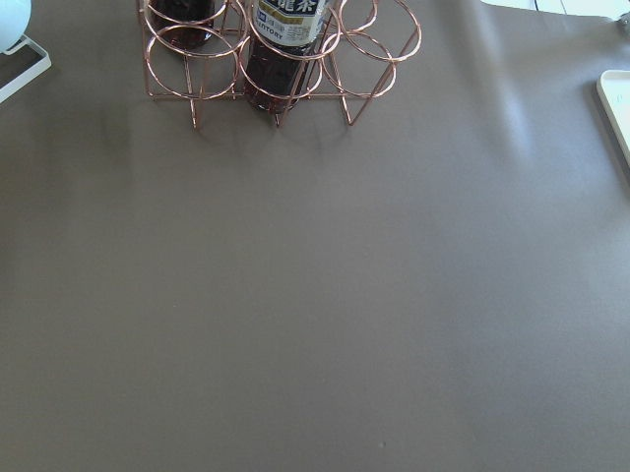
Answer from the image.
the surface at column 555, row 225 camera range (millimetres):
575
direct distance the surface at column 13, row 178–the surface at column 388, row 325 (millimetres):
376
far object the surface at column 13, row 178 vs the surface at column 442, row 207:
surface at column 442, row 207
range to the surface at column 388, row 325 (millimetres):
466
the surface at column 245, row 413 distance from lens (millimetres):
400
the surface at column 496, row 450 observed depth (millimetres):
456
camera range to the surface at column 489, row 341 (millimetres):
494
Distance (the surface at column 496, row 450, the surface at column 245, row 413) (millimetres):
255
